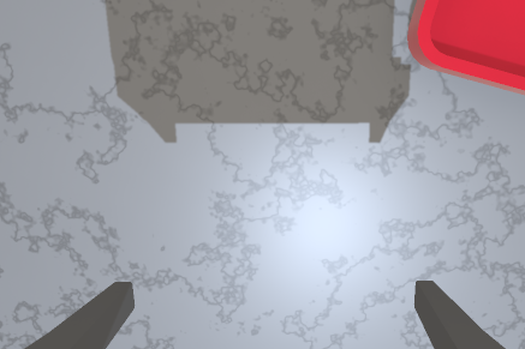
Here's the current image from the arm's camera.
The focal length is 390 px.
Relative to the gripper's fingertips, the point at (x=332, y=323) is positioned 3cm to the right, 8cm down and 10cm forward.
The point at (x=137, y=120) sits 14cm from the gripper's fingertips.
